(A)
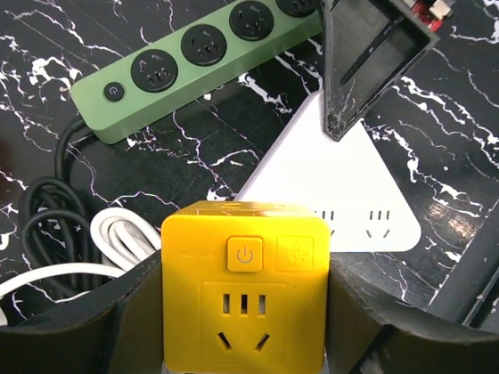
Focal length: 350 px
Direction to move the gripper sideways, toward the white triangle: right.
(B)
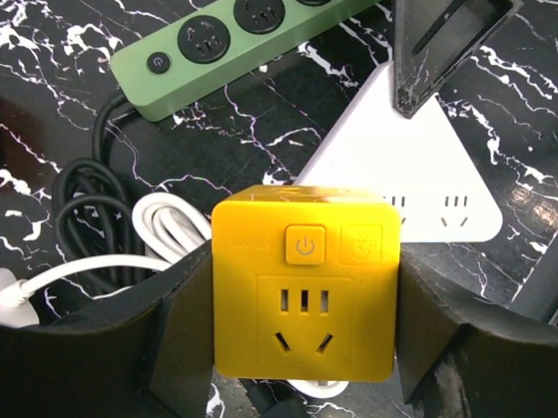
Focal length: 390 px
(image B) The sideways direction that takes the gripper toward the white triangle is right.
